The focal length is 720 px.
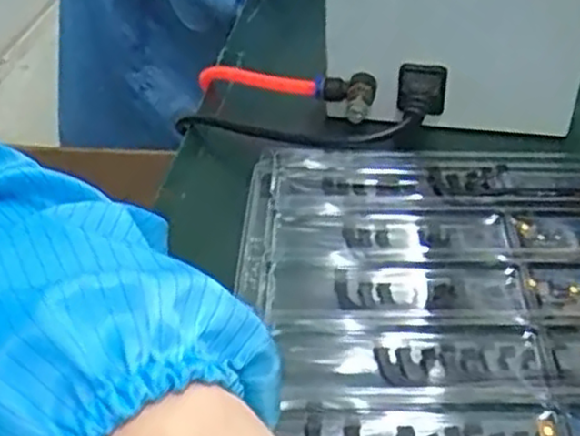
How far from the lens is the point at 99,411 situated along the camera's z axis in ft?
0.648

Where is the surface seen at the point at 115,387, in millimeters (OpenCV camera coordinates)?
(-47, 46, 199)

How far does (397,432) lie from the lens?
28.6 centimetres

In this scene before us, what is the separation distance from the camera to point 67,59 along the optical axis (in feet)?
3.190

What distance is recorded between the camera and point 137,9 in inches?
31.59

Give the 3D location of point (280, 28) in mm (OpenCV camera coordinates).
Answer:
(-8, -178, 688)

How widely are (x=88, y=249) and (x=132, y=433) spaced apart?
0.075 metres

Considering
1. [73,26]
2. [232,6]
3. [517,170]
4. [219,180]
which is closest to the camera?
[517,170]

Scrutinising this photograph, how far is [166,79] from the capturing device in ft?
2.824

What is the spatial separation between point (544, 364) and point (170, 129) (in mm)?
659

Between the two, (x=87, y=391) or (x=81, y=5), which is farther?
(x=81, y=5)

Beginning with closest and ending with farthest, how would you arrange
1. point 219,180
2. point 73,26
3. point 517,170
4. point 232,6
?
point 517,170
point 219,180
point 232,6
point 73,26

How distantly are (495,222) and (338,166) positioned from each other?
0.098 metres

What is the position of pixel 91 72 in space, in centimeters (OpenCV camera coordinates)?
(-24.8, -18.2, 92.8)

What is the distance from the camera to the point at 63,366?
20.2 cm

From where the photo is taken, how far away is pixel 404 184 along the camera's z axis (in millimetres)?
418

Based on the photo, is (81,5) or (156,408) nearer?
(156,408)

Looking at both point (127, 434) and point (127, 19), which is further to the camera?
point (127, 19)

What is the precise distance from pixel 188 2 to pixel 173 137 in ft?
0.754

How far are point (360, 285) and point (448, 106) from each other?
0.517 feet

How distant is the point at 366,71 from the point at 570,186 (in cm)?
14.3

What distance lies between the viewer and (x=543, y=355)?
0.310m

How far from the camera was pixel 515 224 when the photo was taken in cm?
37.4
